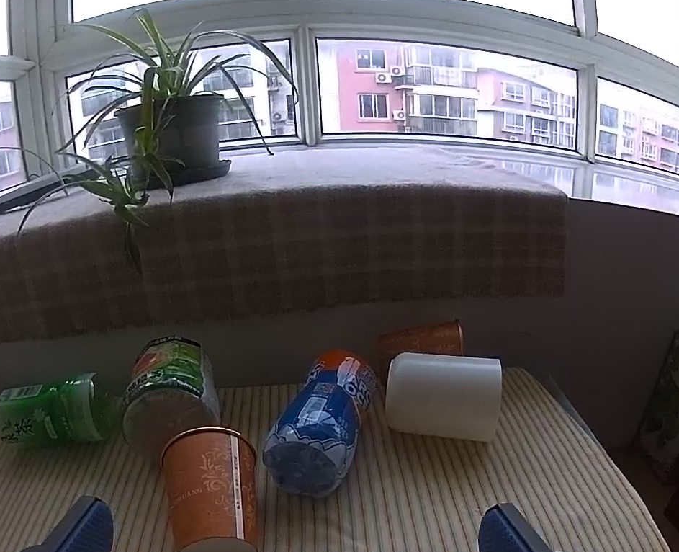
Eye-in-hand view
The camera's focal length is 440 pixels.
> In this image, which is closer: the orange paper cup seen at (212, 497) or the blue bottle seen at (322, 429)?
the orange paper cup
> Could you work out the distance between the white cup seen at (444, 395) and the green tea bottle seen at (50, 421)? A rough figure will do.
351mm
> Depth reading at the green can seen at (173, 395)? A rough figure will do.
314mm
> Work out how far the green tea bottle seen at (50, 421) is from the camera's viewpoint. A rough figure will do.
324mm
> If you measured from the camera, would the spot at pixel (598, 96) or the white cup seen at (444, 395) be closer?
the white cup seen at (444, 395)
> For this image, is the camera closer to the spot at pixel (274, 475) or not, when compared with the spot at pixel (584, 406)?
yes
> Where along the depth axis is the spot at pixel (420, 199), counting from the camera? A rough figure will do.
459mm
